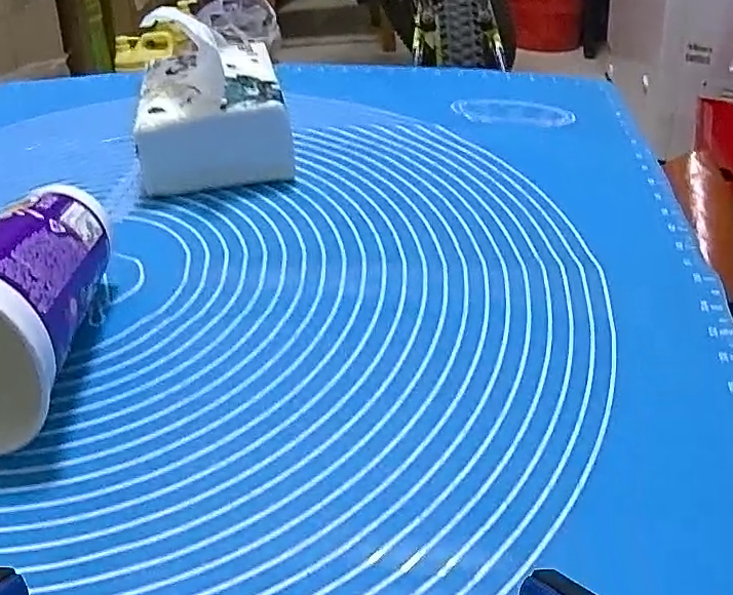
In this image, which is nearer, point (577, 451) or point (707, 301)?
point (577, 451)

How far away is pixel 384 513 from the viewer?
25.2 cm

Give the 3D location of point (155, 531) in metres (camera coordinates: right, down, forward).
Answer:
(-0.071, 0.079, 0.244)

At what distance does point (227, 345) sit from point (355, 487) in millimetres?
99

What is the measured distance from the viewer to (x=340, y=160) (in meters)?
0.48

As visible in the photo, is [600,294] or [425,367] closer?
[425,367]

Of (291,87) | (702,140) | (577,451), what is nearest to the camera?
(577,451)

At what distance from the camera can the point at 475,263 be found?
382 mm

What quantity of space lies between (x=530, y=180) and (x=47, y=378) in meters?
0.31

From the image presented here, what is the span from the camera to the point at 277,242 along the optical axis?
399 mm

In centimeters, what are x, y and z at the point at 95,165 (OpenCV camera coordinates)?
(-18.1, -9.3, 49.3)

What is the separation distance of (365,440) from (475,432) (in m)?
0.04

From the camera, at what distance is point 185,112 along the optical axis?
0.42 m

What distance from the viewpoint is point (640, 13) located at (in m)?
1.60

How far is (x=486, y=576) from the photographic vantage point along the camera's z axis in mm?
230

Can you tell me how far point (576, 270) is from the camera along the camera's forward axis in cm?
37.7

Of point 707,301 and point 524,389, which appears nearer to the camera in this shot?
point 524,389

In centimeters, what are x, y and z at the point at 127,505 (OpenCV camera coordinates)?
(-8.4, 7.3, 25.5)

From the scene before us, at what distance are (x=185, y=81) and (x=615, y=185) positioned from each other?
270mm

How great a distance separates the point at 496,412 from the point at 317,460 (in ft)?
0.24

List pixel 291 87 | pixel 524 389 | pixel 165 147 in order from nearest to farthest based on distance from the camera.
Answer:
pixel 524 389 → pixel 165 147 → pixel 291 87

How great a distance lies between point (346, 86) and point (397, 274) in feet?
0.92

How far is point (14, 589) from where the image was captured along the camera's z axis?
0.11 metres
